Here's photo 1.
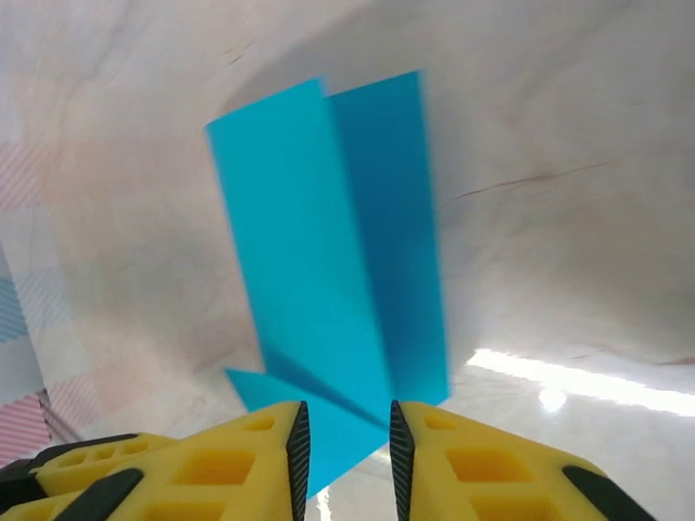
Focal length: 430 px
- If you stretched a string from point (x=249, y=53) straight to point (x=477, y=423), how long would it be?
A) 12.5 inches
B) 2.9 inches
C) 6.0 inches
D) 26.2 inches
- C
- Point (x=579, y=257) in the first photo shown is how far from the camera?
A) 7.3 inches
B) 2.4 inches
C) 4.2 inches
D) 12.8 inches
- C
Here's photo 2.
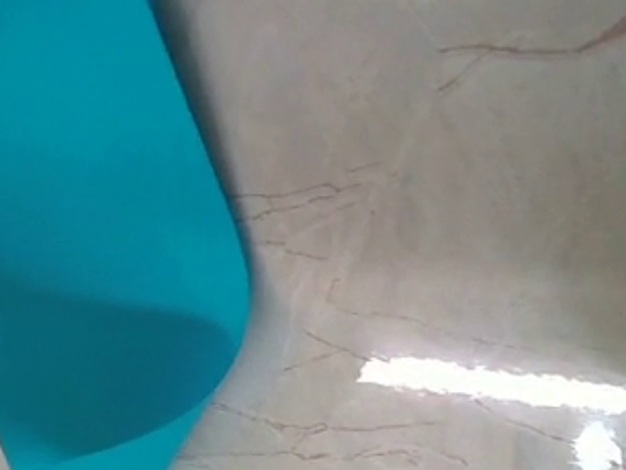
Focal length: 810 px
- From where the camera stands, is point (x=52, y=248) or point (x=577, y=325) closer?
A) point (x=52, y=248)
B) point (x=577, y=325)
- B
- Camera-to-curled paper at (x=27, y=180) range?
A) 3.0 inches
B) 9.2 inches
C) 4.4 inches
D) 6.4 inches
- D
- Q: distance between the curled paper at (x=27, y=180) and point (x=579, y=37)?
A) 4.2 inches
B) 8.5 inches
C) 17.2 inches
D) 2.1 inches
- A
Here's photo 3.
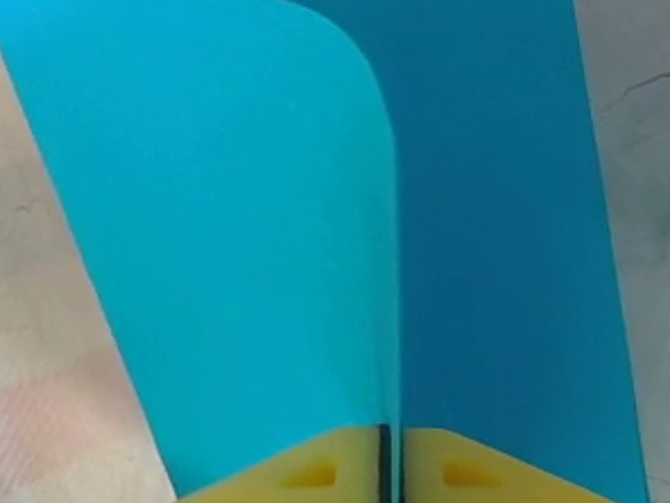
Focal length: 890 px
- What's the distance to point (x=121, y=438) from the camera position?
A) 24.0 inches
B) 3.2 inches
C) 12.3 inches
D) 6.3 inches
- C
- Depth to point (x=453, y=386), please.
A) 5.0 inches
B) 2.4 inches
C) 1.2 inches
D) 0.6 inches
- A
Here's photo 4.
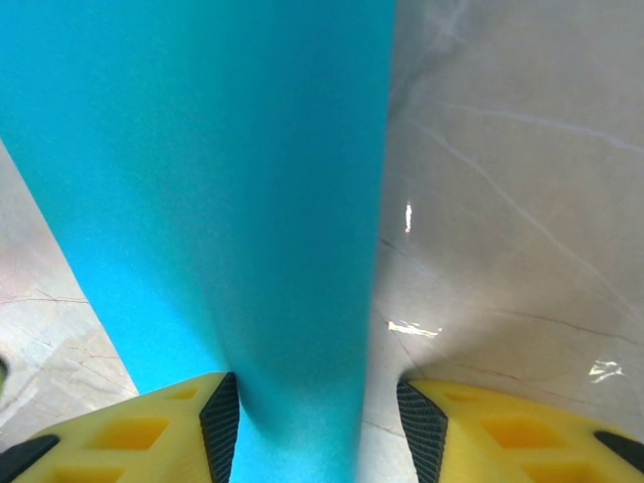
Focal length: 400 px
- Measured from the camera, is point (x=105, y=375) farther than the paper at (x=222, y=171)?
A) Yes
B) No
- A
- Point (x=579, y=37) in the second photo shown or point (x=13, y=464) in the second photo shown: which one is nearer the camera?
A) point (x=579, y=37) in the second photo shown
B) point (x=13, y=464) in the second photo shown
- A
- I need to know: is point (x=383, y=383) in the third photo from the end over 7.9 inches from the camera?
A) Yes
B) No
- B
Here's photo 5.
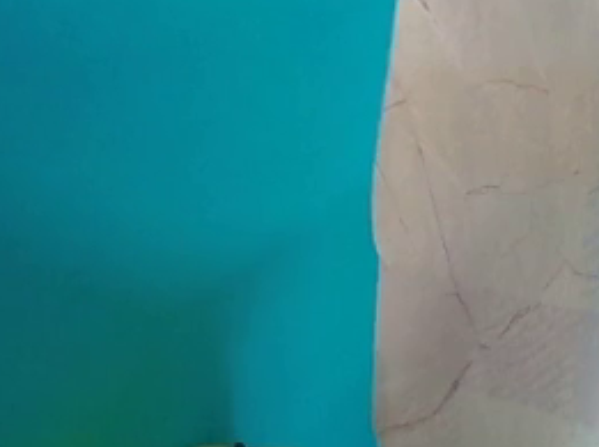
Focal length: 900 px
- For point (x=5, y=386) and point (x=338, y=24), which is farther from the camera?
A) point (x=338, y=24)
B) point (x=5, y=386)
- A
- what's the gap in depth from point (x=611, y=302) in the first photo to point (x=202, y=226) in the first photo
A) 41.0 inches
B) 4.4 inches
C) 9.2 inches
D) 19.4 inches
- B
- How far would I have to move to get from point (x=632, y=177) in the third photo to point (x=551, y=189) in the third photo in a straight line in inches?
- 0.4 inches
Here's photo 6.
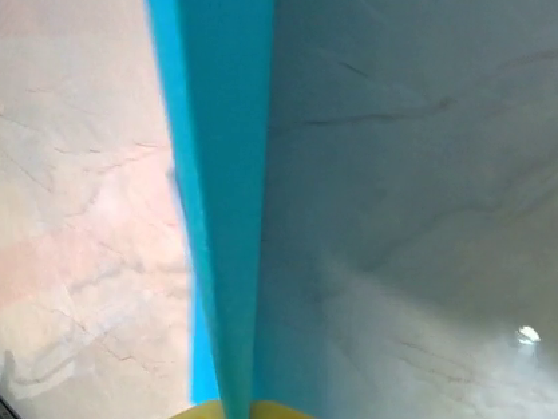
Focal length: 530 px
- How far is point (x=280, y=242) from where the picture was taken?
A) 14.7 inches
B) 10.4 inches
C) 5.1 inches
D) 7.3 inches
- C
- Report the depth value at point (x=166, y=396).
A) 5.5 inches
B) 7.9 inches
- B
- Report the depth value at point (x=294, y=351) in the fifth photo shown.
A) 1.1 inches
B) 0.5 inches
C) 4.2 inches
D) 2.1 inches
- C
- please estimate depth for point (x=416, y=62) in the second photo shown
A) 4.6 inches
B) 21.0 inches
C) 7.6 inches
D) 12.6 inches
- A
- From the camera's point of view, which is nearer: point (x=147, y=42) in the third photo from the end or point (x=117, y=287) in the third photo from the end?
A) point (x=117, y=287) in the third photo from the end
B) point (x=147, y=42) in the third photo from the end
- B
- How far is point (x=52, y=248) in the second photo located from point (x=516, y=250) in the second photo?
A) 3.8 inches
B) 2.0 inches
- A
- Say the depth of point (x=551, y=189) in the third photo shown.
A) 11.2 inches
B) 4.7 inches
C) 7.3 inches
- B
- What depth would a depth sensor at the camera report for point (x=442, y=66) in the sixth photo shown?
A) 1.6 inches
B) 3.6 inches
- B
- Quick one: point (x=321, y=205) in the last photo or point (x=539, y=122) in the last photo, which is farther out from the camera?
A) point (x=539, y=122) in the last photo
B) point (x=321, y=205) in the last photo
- B
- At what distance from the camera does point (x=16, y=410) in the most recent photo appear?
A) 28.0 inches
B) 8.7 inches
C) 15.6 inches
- C
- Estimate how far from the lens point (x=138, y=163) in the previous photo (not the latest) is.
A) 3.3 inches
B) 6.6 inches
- A
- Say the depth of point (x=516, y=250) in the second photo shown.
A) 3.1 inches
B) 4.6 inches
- B
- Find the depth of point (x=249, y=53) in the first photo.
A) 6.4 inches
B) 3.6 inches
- A
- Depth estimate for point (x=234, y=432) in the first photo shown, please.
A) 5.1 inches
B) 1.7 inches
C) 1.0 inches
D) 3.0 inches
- D
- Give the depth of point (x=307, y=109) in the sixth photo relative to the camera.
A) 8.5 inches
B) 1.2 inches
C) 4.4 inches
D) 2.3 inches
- C
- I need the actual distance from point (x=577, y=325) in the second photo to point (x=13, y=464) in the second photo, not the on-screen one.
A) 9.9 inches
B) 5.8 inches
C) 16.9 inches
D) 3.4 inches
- B
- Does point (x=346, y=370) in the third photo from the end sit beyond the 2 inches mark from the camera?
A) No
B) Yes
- B
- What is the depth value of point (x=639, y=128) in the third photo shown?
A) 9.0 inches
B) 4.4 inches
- B
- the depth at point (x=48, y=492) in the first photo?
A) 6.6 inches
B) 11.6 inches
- A
